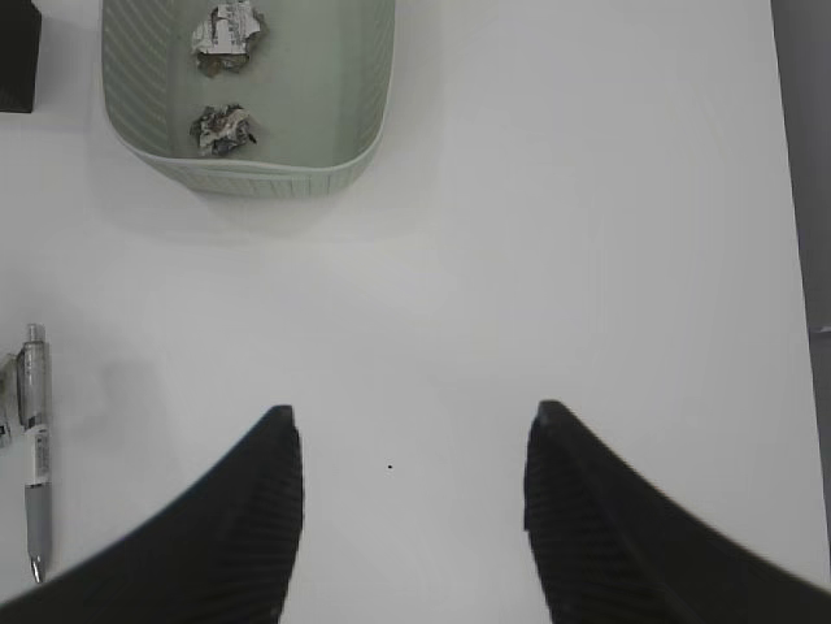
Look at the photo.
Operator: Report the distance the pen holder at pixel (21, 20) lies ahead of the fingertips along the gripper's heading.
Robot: Something like 13.6 inches.
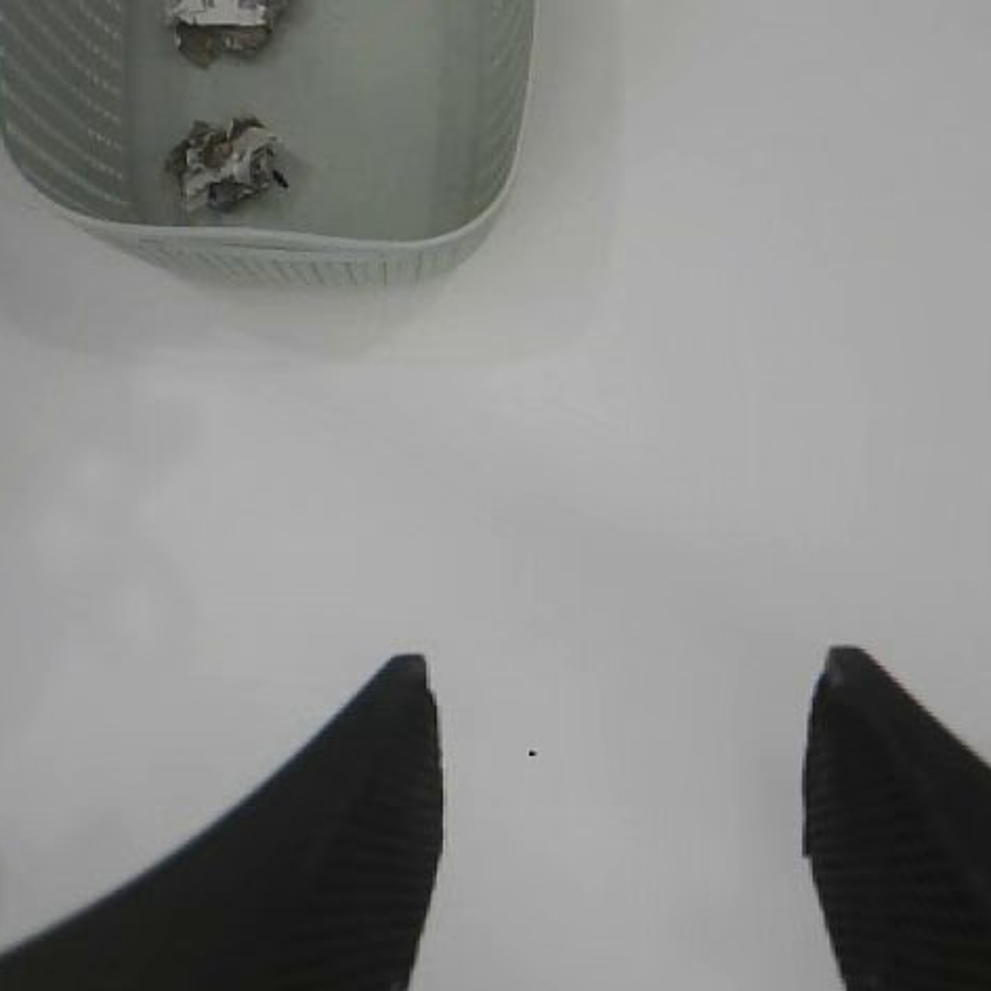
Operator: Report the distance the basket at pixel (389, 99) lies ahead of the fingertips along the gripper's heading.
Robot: Something like 13.0 inches.
